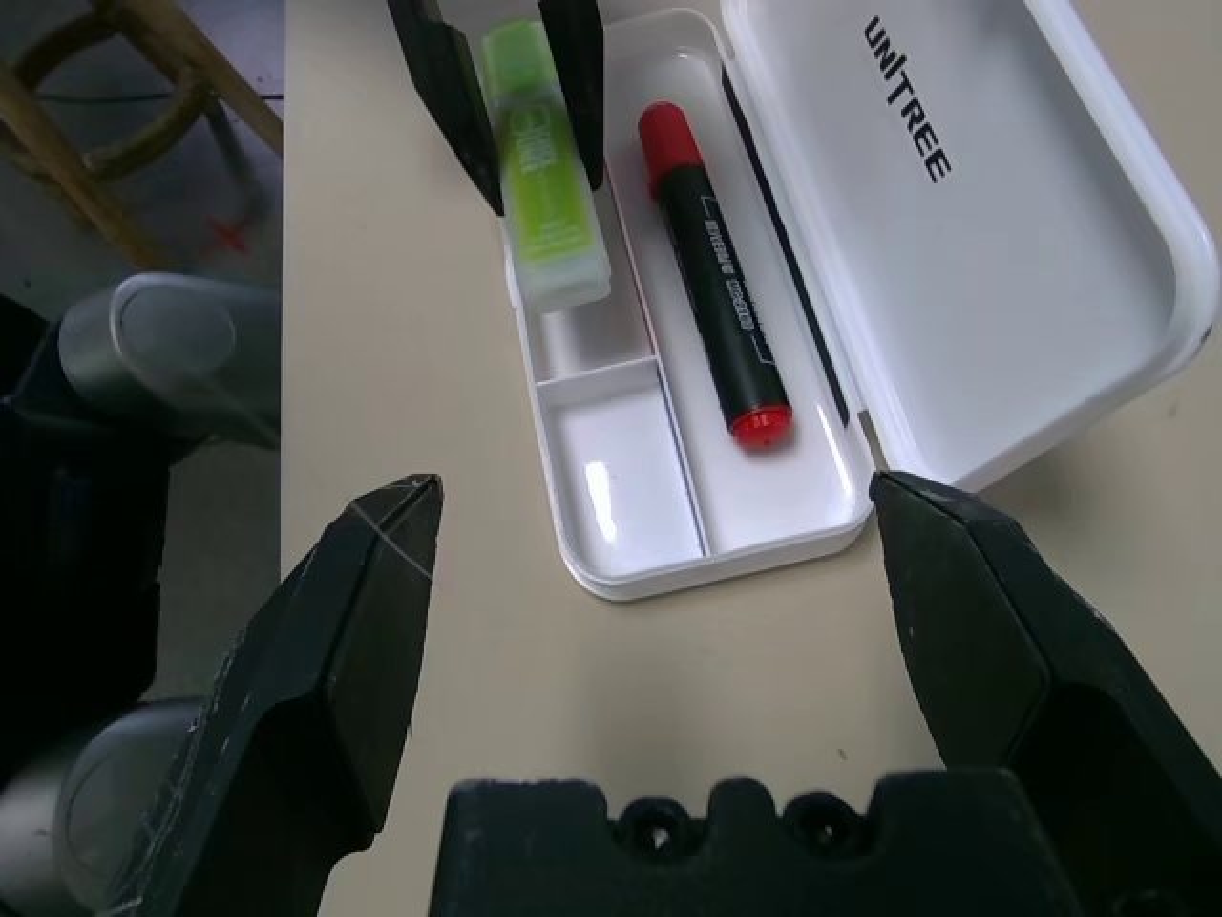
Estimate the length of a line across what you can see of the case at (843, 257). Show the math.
Actual size ≈ 16.7 cm
Edge pixels: (519, 320), (1183, 192)
Size in pixels = √((1183 − 519)² + (320 − 192)²) = 676 px
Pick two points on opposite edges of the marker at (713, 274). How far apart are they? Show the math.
Actual size ≈ 1.6 cm
Edge pixels: (687, 284), (739, 266)
Size in pixels = √((739 − 687)² + (284 − 266)²) = 55 px
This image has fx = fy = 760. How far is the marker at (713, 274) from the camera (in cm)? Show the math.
Depth = focal length × actual size ÷ size in pixels = 760 × 1.6 ÷ 55 = 22.1 cm
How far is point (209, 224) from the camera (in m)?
1.246
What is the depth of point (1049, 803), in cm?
7.9
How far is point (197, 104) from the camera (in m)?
1.027
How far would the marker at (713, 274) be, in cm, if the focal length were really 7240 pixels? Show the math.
Depth = focal length × actual size ÷ size in pixels = 7240 × 1.6 ÷ 55 = 210.6 cm
